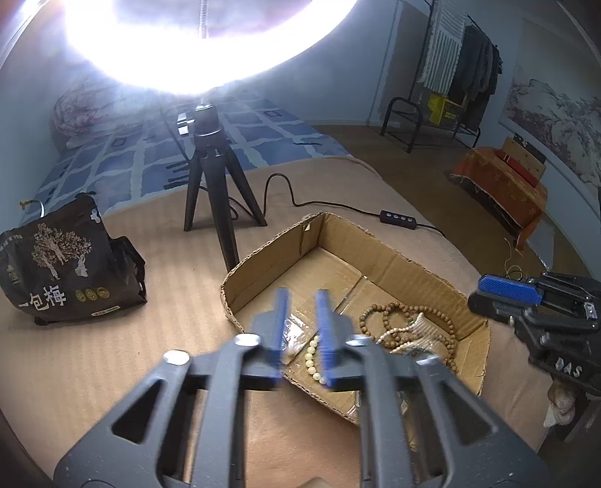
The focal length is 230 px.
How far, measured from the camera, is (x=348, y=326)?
3.49 inches

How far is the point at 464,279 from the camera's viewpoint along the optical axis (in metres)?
0.313

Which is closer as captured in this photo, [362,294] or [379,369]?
[379,369]

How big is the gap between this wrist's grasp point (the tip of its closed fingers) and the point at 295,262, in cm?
16.2

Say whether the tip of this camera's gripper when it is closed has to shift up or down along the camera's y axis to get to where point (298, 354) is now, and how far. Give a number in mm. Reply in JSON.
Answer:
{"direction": "down", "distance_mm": 83}

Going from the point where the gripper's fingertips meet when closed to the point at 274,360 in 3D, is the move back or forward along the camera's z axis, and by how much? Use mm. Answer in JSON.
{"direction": "back", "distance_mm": 59}

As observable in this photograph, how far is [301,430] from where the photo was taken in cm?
15.8

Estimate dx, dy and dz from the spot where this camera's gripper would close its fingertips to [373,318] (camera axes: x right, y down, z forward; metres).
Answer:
(0.084, 0.060, 0.118)

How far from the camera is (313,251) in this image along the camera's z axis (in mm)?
309

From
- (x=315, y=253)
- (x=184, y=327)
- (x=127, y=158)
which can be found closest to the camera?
(x=184, y=327)

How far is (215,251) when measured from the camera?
29.7cm

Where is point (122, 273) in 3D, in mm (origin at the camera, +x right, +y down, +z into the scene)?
(-183, 37, 181)

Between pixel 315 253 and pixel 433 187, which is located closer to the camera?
pixel 315 253

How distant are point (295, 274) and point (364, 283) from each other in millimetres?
87

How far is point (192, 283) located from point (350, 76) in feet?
6.064

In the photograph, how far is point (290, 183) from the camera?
0.428 metres

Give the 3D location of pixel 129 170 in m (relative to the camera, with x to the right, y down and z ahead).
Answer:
(-0.418, -0.161, 0.429)

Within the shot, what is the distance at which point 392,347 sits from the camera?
0.219 metres

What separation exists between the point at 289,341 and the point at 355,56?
6.252 feet

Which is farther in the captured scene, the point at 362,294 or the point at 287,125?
the point at 287,125

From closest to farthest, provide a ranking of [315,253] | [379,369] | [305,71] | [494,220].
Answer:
[379,369]
[315,253]
[494,220]
[305,71]

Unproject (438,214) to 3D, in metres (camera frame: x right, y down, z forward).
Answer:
(0.696, -0.113, 1.029)

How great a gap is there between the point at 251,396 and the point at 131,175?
515mm

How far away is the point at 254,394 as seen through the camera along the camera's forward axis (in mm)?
179

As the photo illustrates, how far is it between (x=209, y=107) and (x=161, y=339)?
0.787 feet

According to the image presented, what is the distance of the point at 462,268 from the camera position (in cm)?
33.1

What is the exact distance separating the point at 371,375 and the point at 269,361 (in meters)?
0.035
